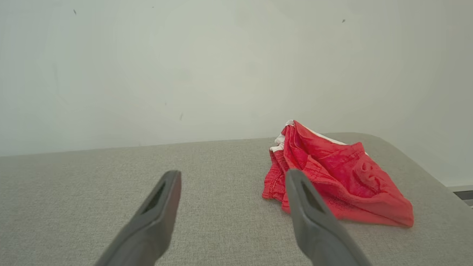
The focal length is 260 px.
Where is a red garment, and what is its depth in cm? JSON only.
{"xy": [362, 196], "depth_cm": 29.5}
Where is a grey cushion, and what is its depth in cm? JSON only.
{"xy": [11, 221], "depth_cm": 30.9}
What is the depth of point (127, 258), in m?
0.069
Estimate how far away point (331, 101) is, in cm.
63.8
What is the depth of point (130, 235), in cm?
7.6
